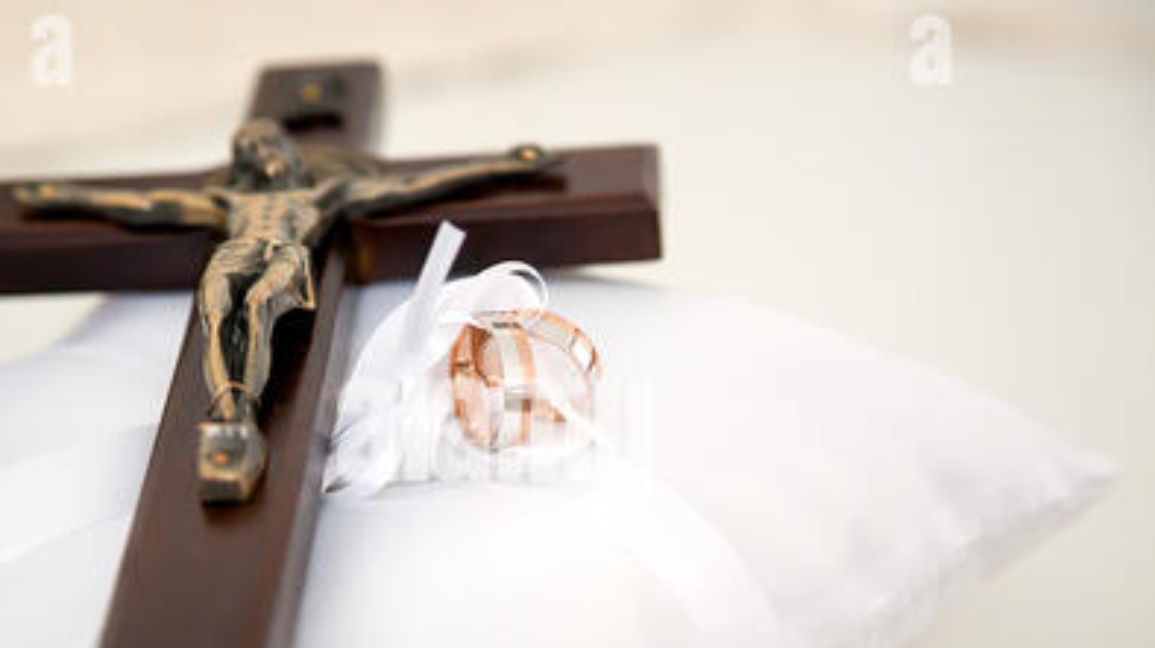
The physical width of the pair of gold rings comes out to 0.022 m.
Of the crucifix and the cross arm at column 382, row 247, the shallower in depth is the crucifix.
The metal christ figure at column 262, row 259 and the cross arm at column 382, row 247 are 0.040 m apart.
